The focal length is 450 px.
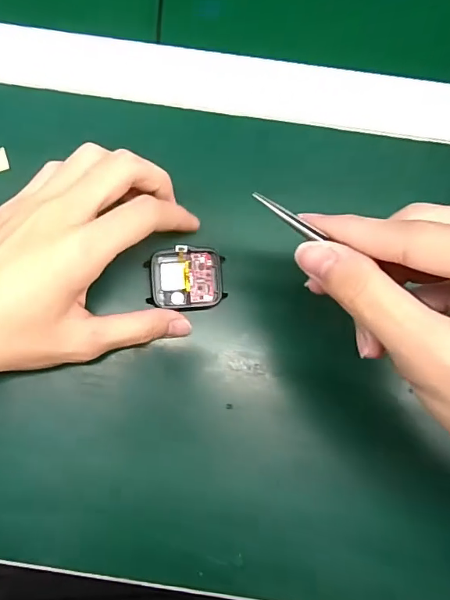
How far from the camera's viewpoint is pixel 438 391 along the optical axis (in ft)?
0.630

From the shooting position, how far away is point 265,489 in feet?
1.082

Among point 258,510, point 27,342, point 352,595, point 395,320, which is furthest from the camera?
point 258,510

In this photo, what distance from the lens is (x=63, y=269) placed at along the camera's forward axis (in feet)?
0.691

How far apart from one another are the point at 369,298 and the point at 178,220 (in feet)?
0.373

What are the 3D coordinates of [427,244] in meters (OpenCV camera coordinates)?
(0.073, -0.021, 0.190)

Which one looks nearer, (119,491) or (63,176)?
(63,176)

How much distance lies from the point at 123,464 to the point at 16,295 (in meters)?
0.169

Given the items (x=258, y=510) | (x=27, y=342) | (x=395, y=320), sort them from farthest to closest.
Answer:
1. (x=258, y=510)
2. (x=27, y=342)
3. (x=395, y=320)

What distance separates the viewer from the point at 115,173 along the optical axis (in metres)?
0.234

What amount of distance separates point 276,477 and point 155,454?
0.293 feet

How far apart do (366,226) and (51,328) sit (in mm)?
155

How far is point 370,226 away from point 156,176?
0.119 m

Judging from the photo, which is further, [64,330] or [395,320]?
[64,330]

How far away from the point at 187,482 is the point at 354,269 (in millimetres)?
215

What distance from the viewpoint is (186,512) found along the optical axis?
325 millimetres

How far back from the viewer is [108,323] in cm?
24.1

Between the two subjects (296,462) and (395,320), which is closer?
(395,320)

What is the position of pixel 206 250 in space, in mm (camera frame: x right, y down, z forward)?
(-15, -30, 280)

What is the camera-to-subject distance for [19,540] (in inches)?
10.36

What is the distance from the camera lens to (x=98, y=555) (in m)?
0.293

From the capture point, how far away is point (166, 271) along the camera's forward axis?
0.276 meters

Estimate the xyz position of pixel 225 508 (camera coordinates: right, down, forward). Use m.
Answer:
(-0.004, 0.154, 0.328)
